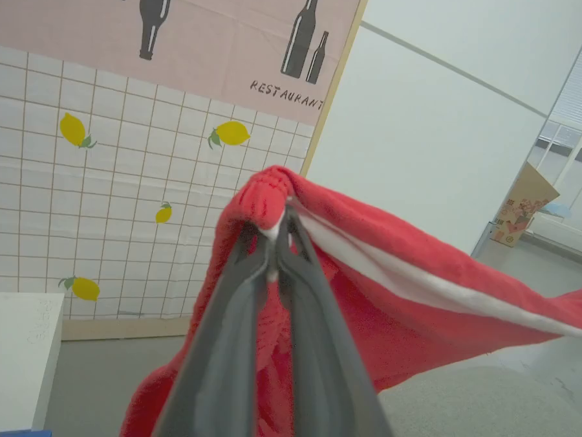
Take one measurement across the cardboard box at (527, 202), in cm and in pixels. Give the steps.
Real size ≈ 57.4 cm
Edges: (504, 243), (543, 177)
Apparent size = sqrt((543 - 504)^2 + (243 - 177)^2) = 77 px
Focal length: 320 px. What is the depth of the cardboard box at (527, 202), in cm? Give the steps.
Depth = focal length * real size / apparent size = 320 * 57.4 / 77 = 238.5 cm
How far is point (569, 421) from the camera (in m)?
0.43
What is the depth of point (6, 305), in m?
0.59
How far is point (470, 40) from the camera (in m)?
0.96
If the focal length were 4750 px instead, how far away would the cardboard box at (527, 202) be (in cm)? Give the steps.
Depth = focal length * real size / apparent size = 4750 * 57.4 / 77 = 3540.9 cm
